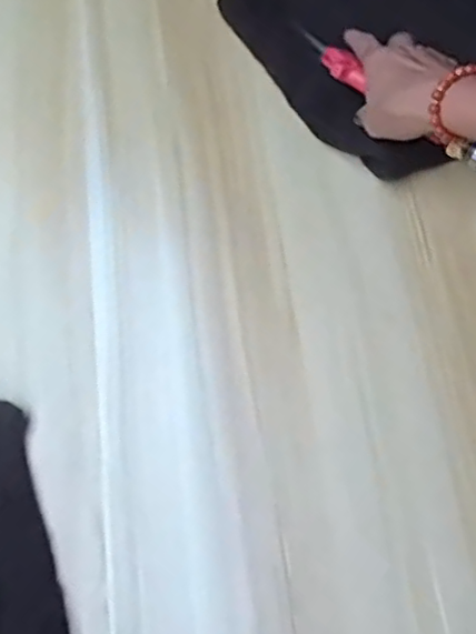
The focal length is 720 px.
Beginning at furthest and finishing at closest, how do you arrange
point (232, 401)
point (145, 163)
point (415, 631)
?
point (145, 163) > point (232, 401) > point (415, 631)

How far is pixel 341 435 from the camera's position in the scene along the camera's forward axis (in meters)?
0.537

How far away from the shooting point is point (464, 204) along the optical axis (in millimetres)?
553

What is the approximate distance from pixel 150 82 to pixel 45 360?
10.53 inches

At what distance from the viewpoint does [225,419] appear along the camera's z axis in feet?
1.792

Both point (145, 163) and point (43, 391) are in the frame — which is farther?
point (145, 163)

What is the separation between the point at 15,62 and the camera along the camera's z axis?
2.180 feet

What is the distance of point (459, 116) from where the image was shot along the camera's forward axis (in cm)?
44.7

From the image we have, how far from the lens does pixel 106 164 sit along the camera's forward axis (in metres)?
0.622

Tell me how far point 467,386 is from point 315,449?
12.1 cm

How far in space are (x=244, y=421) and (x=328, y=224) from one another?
0.169 meters

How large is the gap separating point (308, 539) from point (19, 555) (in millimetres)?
196

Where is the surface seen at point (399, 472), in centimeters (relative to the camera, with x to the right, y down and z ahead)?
(11.4, 10.7, 52.6)

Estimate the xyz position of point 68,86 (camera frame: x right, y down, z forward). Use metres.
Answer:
(-0.159, -0.216, 0.651)

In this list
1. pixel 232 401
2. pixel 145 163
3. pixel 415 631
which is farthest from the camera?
pixel 145 163

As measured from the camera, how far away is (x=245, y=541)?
52.1 cm

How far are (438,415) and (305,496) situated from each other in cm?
11.2

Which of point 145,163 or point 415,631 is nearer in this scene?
point 415,631

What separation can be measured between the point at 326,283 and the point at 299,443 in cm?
12.3

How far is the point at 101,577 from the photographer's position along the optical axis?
1.714 feet

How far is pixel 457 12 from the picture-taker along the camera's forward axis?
59.0 centimetres

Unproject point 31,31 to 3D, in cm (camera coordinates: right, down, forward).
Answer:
(-20.2, -27.8, 67.3)

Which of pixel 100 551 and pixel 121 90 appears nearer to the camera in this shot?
pixel 100 551
